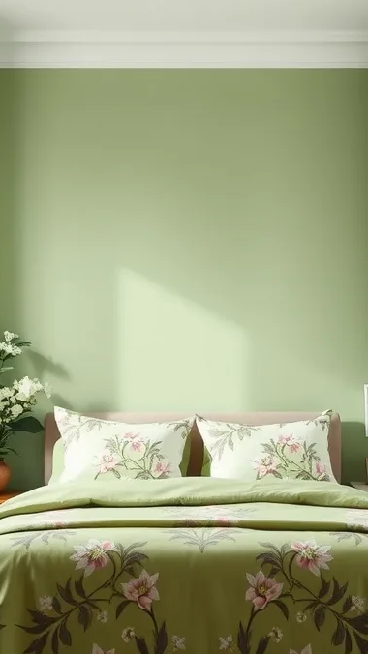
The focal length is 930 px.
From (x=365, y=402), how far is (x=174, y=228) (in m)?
1.42

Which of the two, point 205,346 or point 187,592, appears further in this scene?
point 205,346

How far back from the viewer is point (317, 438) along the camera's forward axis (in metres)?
4.63

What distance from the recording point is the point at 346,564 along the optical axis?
303cm

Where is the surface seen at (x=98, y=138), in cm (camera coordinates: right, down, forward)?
(-47, -104, 515)

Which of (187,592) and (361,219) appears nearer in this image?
(187,592)

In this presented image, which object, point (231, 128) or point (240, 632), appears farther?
point (231, 128)

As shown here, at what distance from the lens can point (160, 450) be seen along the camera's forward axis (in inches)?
179

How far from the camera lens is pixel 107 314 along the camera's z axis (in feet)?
16.7

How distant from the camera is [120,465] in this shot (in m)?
4.49

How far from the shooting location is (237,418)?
16.3 feet

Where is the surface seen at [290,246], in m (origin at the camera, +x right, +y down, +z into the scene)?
(0.58, -0.44, 5.12)

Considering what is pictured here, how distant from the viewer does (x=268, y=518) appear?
10.9 ft

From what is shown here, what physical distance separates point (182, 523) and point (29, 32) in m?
3.01

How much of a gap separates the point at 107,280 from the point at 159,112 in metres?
0.97

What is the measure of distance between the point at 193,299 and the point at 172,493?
1653 mm

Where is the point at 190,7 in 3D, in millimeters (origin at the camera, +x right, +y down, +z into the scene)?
(32, -1598, 4693)

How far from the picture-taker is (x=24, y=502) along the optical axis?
3.62 metres

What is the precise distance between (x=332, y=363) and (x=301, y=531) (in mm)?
1971

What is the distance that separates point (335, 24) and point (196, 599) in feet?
10.6

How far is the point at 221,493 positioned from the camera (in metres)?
3.67
